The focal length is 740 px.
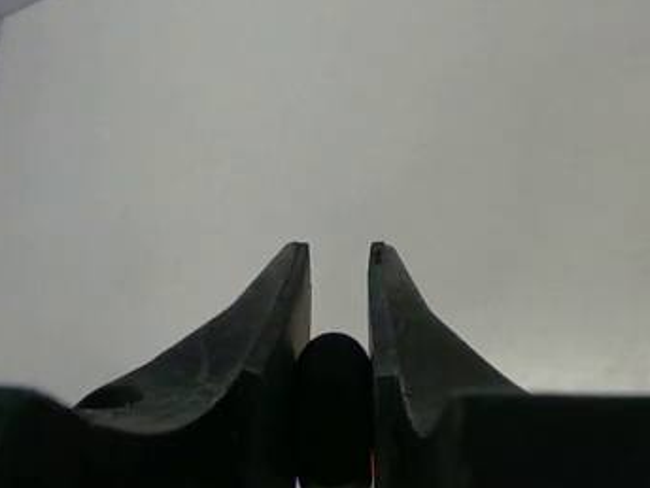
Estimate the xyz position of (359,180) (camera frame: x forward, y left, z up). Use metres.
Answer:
(0.456, -0.022, 0.040)

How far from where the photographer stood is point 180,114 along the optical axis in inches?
23.16

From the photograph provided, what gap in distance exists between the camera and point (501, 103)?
402mm

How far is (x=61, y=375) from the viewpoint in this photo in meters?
0.610

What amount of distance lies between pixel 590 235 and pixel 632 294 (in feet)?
0.114

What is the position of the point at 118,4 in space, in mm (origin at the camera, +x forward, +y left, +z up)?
(688, 194, 225)

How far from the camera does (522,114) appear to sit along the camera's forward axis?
39.3 cm

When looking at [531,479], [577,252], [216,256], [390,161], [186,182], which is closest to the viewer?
[531,479]

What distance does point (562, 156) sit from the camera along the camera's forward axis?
37.3 centimetres

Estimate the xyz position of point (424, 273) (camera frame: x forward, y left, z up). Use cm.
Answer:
(41.3, -5.5, -1.6)

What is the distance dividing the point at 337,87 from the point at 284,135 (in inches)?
2.01

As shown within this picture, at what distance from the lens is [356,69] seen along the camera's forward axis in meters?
0.478

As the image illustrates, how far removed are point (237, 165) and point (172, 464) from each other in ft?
1.605

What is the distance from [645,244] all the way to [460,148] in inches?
4.66

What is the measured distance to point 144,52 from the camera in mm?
641

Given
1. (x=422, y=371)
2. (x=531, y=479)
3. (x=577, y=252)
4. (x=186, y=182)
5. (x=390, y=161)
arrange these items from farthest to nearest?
(x=186, y=182)
(x=390, y=161)
(x=577, y=252)
(x=422, y=371)
(x=531, y=479)

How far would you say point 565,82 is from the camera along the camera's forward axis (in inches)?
14.93

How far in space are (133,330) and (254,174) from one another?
152mm

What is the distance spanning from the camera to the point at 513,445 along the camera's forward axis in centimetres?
3.3

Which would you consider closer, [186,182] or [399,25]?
[399,25]

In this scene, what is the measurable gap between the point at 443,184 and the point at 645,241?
11.8 cm

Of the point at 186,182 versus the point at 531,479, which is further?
the point at 186,182

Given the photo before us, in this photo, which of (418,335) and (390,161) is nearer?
(418,335)
